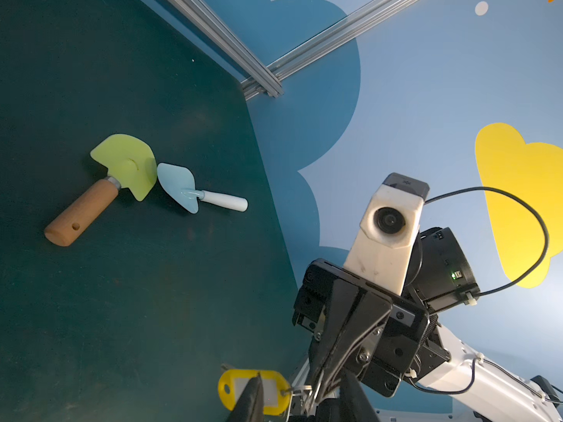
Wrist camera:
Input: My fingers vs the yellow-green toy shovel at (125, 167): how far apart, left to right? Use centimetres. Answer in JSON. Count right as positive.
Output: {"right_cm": -21}
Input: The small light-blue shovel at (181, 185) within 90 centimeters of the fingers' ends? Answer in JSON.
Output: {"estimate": true}
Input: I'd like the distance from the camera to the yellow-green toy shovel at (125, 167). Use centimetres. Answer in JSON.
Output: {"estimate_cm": 32}
